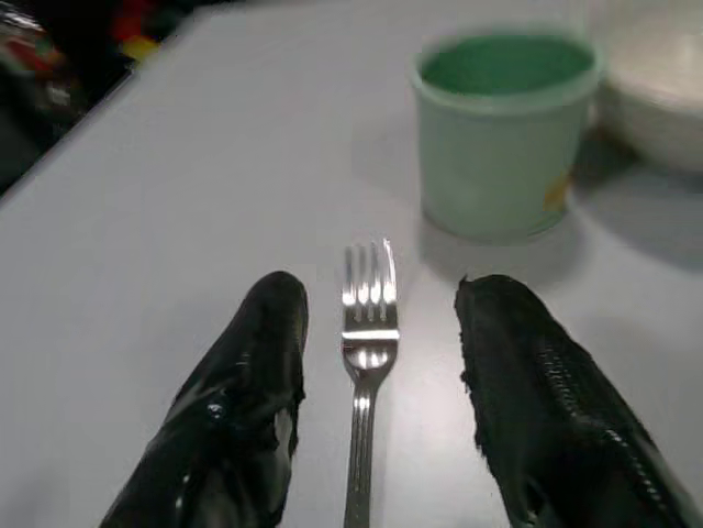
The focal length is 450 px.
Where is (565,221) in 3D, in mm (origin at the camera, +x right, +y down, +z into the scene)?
(115, -20, 240)

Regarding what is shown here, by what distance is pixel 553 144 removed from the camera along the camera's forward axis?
0.195m

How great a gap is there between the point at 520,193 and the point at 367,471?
14.0cm

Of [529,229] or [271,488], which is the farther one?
[529,229]

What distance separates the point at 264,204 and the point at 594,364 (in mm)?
248

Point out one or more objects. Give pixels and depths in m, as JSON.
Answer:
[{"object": "green cup", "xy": [505, 132], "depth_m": 0.187}, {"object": "fork", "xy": [368, 364], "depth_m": 0.199}]

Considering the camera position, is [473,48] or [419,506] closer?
[419,506]

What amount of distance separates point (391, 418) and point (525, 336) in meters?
0.125

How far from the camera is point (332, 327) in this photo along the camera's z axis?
21.6 centimetres

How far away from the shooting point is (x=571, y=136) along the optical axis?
20.0 centimetres

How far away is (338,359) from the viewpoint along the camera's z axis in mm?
204

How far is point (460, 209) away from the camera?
0.740ft

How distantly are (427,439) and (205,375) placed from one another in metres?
0.131

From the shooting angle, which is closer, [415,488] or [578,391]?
[578,391]

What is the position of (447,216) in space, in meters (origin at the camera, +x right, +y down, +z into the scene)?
(0.051, -0.023, 0.236)

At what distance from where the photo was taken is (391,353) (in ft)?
0.659

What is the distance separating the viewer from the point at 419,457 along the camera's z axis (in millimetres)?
170

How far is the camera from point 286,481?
77mm
